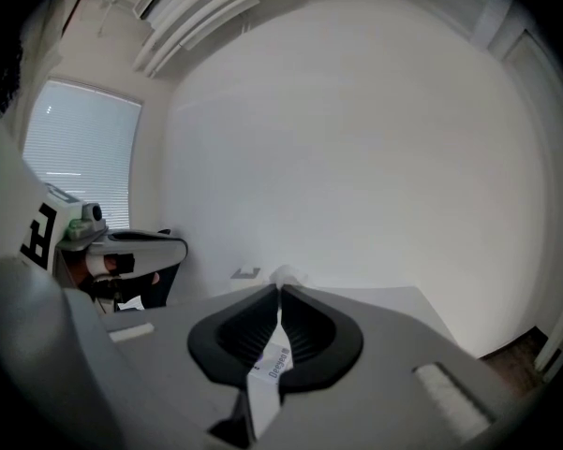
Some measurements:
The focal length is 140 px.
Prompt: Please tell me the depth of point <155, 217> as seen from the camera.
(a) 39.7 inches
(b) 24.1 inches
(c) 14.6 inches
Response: (a)

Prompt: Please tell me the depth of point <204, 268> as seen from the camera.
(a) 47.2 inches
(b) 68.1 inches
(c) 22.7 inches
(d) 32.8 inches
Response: (d)

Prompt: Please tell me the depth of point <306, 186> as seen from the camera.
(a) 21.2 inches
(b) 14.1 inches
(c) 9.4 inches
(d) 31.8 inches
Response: (a)

